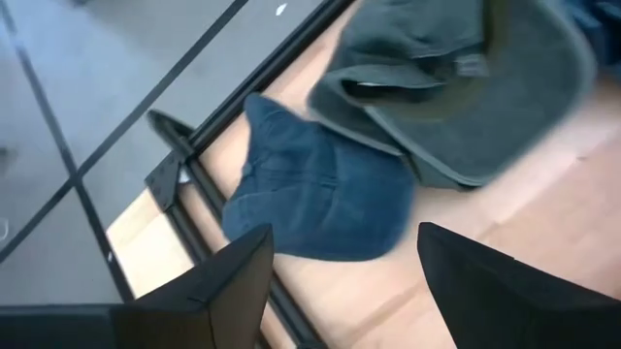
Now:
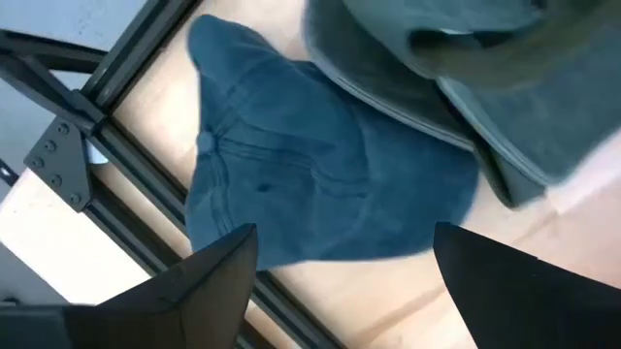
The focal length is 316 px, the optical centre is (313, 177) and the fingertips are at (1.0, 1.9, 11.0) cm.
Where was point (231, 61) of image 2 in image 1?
[265, 112]
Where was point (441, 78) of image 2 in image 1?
[366, 107]
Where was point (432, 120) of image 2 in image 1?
[374, 139]
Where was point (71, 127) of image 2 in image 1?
[174, 159]
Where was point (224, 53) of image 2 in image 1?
[262, 108]
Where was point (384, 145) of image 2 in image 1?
[348, 158]
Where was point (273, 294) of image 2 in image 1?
[279, 293]
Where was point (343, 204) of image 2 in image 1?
[321, 197]
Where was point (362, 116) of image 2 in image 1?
[336, 142]
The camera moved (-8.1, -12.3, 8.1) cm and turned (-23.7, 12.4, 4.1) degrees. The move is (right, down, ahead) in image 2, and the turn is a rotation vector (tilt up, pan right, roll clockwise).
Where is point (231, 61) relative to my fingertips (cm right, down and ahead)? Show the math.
Same point in image 1: (265, 112)
Lens distortion: small
Without the rotation = (265, 112) rotated by (23.7, -12.4, -4.1) degrees = (161, -51)
Shift in y = -51 - 61 = -112 px
Pixels from centre = -51 - 177 = -228 px
Depth = (focal length × move down - pixels from centre × move ahead) / shift = (316 × (-12.3) - (-228) × 8.1) / (-112) = (-3886.8 - (-1846.8)) / (-112) = -2040 / (-112) = 18.2 cm
Right of the camera = (x - centre x) × depth / focal length = (231 - 313) × 18.2 / 316 = -4.7 cm
Down from the camera = (y - centre y) × depth / focal length = (61 - 177) × 18.2 / 316 = -6.7 cm
Offset = (right, down, depth) - fingertips = (-4.7, -6.7, 18.2) - (1.0, 1.9, 11.0) = (-5.7, -8.6, 7.2) cm
Would closing now pinch that exact spot? no
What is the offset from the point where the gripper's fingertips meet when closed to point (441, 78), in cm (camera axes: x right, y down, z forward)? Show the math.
Same point in image 1: (366, 107)
Lens distortion: small
Without the rotation = (366, 107) rotated by (23.7, -12.4, -4.1) degrees = (288, -54)
Shift in x = 288 - 441 = -153 px
Pixels from centre = 288 - 313 = -25 px
Depth = (focal length × move right - pixels from centre × move ahead) / shift = (316 × (-8.1) - (-25) × 8.1) / (-153) = (-2559.6 - (-202.5)) / (-153) = -2357.1 / (-153) = 15.4 cm
Right of the camera = (x - centre x) × depth / focal length = (441 - 313) × 15.4 / 316 = 6.2 cm
Down from the camera = (y - centre y) × depth / focal length = (78 - 177) × 15.4 / 316 = -4.8 cm
Offset = (right, down, depth) - fingertips = (6.2, -4.8, 15.4) - (1.0, 1.9, 11.0) = (5.2, -6.7, 4.4) cm
Would closing now pinch that exact spot? no
